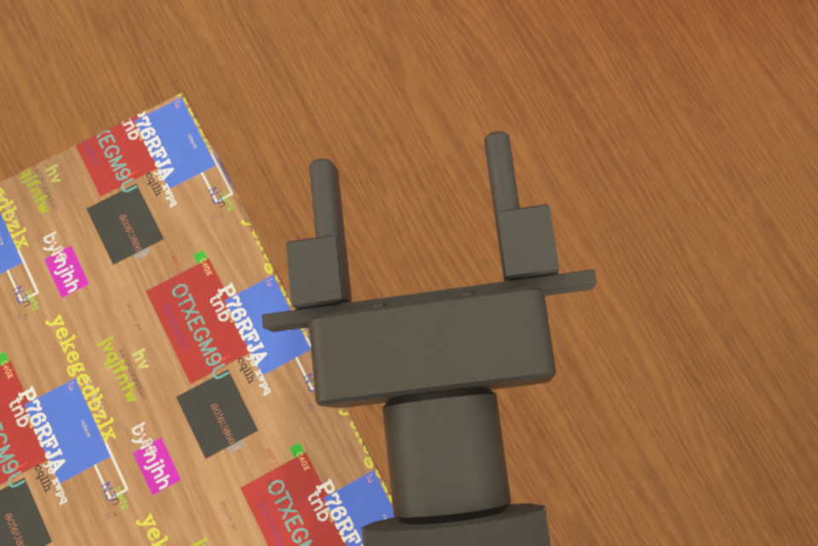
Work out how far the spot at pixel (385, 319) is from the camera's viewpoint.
29.4cm

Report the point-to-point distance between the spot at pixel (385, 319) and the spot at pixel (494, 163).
7.7cm

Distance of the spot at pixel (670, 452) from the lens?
143.4cm

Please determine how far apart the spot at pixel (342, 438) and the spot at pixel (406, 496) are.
28.5cm

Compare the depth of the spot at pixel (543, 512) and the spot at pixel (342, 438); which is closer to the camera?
The spot at pixel (543, 512)

